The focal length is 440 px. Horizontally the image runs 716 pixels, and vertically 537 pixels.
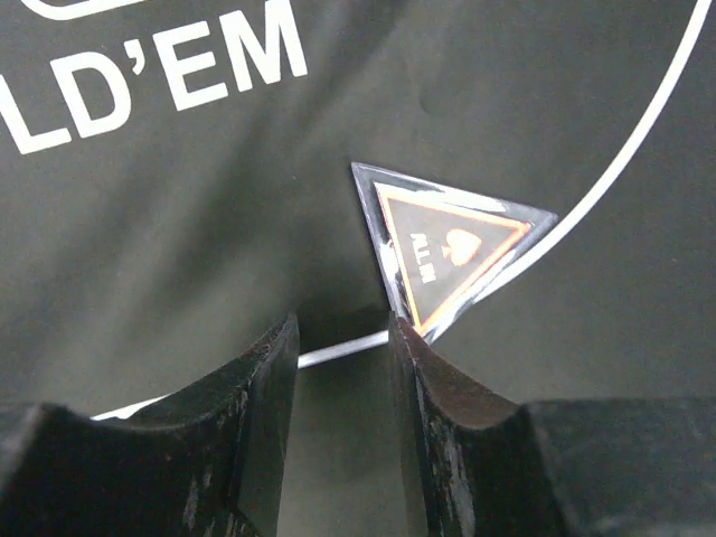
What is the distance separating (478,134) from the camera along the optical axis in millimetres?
149

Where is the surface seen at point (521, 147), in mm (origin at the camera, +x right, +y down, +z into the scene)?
(56, -43, 152)

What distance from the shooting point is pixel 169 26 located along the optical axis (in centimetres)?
12.8

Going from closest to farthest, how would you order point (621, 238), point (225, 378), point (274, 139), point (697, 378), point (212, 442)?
1. point (212, 442)
2. point (225, 378)
3. point (274, 139)
4. point (621, 238)
5. point (697, 378)

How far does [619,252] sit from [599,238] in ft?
0.036

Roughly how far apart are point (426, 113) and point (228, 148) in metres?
0.066

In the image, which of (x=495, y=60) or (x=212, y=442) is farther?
(x=495, y=60)

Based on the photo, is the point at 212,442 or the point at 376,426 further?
the point at 376,426

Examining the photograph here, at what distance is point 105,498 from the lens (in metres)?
0.044

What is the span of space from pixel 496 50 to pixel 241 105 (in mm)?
84

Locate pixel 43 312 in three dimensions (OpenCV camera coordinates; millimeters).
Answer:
(-108, 14, 147)

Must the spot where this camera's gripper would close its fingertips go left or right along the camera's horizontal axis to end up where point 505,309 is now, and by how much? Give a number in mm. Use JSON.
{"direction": "right", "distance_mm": 62}

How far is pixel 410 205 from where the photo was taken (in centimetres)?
15.3

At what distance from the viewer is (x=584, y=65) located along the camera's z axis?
0.483 feet

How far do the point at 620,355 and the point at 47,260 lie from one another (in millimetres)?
218

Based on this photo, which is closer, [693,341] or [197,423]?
[197,423]

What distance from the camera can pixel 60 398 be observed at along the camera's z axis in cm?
15.6

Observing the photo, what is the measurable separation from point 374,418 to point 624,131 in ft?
0.466

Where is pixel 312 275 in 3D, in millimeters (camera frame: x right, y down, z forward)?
(-17, 2, 155)

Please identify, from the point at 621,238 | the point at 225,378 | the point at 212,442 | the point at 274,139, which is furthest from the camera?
the point at 621,238

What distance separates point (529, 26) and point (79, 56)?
0.457 ft

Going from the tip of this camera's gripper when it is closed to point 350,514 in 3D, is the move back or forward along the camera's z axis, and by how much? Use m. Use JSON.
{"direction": "forward", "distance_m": 0.037}

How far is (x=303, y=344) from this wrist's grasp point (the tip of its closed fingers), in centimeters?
2.1

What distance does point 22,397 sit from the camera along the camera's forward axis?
154mm

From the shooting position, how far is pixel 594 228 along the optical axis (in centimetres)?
16.5

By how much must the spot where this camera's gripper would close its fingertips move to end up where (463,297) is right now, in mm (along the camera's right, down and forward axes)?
(45, -10, 16)

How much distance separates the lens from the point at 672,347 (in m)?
0.184
